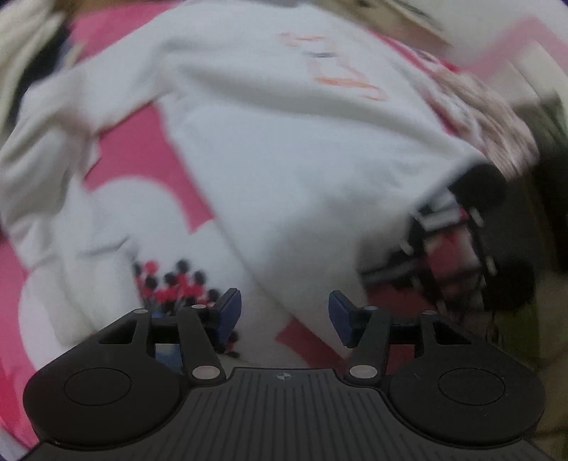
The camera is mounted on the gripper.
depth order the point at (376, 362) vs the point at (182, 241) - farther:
The point at (182, 241).
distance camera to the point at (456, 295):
18.8 cm.
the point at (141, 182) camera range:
19.6 cm.
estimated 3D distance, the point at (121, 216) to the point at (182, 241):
5.4 cm.
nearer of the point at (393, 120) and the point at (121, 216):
The point at (121, 216).
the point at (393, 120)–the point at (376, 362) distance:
36.4 cm.
